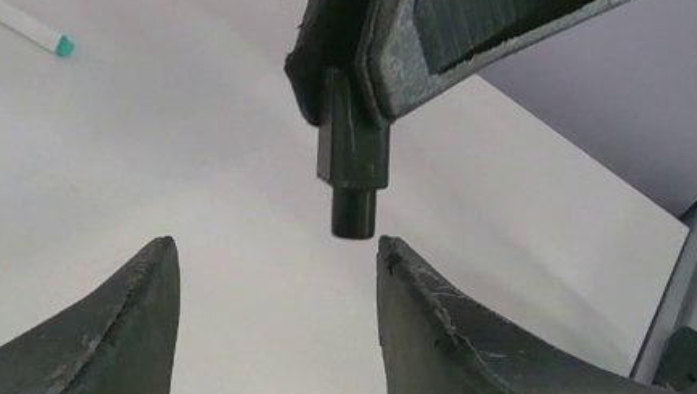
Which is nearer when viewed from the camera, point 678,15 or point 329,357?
point 329,357

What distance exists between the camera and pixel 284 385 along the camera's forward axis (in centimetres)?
32.4

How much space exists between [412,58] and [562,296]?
0.369 meters

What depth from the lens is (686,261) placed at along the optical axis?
56.1cm

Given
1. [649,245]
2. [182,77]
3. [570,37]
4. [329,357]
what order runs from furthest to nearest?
[570,37] → [649,245] → [182,77] → [329,357]

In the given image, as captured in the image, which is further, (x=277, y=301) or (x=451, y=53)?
(x=277, y=301)

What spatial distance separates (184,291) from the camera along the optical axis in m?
0.337

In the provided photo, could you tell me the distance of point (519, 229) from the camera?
501 millimetres

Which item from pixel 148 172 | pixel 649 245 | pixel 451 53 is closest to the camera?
pixel 451 53

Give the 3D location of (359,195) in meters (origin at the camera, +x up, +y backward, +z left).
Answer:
(0.000, -0.135, -0.002)

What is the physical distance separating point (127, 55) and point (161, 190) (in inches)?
4.98

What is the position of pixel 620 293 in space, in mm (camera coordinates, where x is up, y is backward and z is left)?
(-66, -495, -185)

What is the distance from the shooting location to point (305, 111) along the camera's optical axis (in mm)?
137

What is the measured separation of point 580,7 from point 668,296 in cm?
41.5

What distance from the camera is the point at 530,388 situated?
0.074 m

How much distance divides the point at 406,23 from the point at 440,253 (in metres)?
0.326

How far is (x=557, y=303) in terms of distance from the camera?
459 millimetres

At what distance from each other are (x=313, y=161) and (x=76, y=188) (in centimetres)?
15.9

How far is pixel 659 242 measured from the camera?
1.868 ft

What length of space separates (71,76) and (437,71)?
339mm

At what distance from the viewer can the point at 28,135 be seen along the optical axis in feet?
1.194

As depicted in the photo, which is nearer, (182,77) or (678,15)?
(182,77)

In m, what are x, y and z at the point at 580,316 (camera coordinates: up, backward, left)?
(-0.075, -0.458, -0.146)
